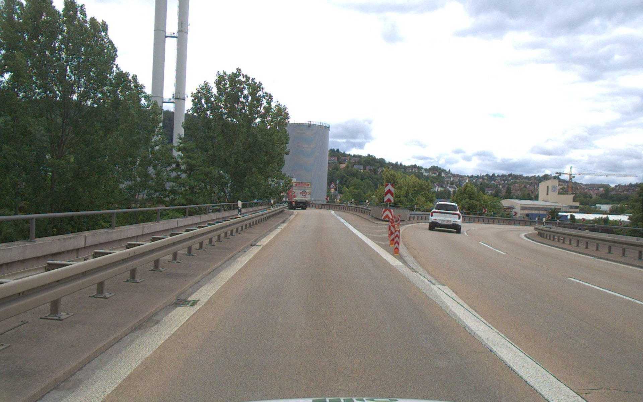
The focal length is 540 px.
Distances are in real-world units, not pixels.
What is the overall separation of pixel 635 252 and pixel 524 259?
8242 mm

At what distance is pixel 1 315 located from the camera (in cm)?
433

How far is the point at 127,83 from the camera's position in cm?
4354

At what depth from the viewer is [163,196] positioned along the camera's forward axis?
4312cm

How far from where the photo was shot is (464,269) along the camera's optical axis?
12.6 meters

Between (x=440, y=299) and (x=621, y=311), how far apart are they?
2.74 m

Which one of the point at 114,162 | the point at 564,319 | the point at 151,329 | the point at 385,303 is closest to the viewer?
the point at 151,329

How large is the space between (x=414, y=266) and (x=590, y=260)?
29.4 ft

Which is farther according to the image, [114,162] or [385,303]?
[114,162]

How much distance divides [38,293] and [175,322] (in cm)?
186

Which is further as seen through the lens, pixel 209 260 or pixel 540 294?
pixel 209 260

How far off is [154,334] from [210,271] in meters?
4.62

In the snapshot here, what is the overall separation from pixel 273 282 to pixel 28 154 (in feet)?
121

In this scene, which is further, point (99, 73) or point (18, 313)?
point (99, 73)

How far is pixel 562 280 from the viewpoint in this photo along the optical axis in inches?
459

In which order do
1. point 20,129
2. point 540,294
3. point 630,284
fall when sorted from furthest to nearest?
point 20,129 → point 630,284 → point 540,294

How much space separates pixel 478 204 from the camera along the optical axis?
70791 mm

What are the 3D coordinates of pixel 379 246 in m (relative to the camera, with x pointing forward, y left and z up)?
(17.69, -1.74, -1.52)

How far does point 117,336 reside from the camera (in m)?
5.59

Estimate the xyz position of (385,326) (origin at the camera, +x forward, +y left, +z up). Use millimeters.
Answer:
(6584, -717, -1499)

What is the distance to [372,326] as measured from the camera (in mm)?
6508

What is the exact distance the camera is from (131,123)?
40.8 m

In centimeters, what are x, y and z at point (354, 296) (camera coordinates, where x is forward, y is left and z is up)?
(847, -44, -148)
